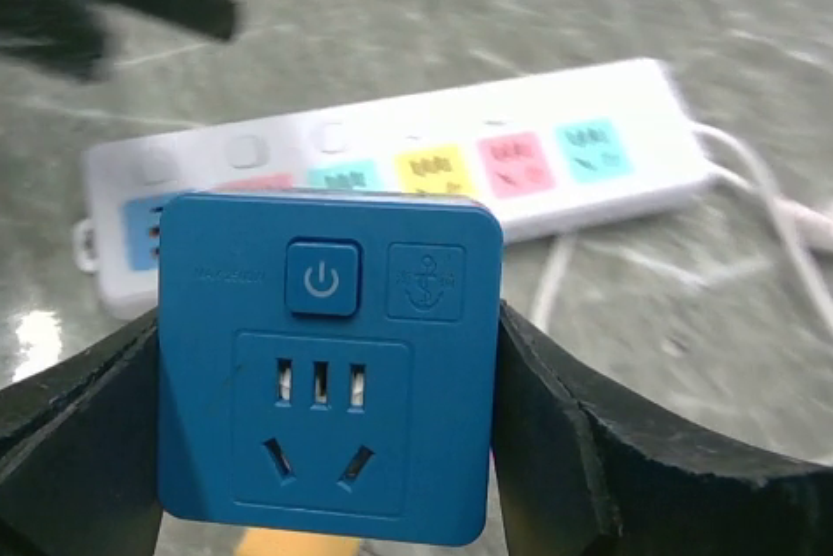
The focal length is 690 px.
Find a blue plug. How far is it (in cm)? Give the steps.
Position in the image: (328, 327)
Endpoints: (317, 531), (334, 191)
Size in pixels = sqrt((334 - 317)^2 + (531 - 191)^2) = 340 px
Actual size ≈ 5.9 cm
Distance = focal length * actual size / size in pixels = 690 * 5.9 / 340 = 12.0 cm
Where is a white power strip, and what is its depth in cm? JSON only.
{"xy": [562, 151], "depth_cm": 34.1}
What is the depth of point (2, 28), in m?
0.133
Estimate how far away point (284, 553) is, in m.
0.262
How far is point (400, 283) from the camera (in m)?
0.115
